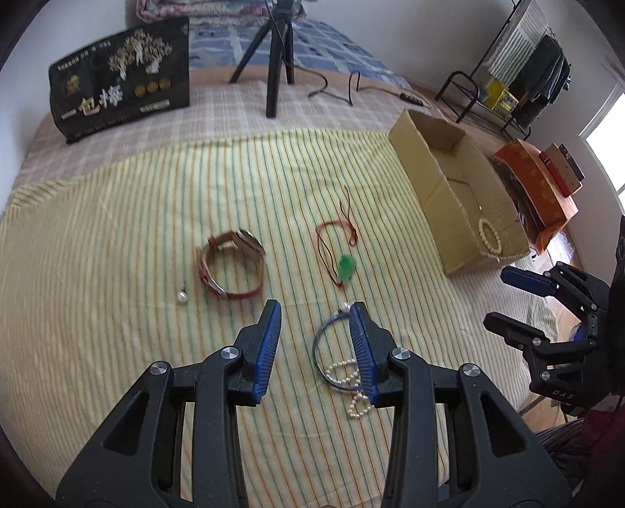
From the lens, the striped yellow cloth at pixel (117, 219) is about 18.3 centimeters away.
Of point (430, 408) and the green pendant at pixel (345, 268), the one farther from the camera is the green pendant at pixel (345, 268).
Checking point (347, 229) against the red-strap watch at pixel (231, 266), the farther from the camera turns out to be point (347, 229).
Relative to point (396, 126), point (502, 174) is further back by 93.3 centimeters.
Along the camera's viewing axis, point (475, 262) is 22.2 centimeters out.
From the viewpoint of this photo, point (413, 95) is 54.1 centimeters away.
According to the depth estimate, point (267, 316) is 10.2 centimeters from the camera.
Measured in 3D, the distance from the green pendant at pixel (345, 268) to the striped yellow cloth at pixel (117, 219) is 23.6 centimeters.
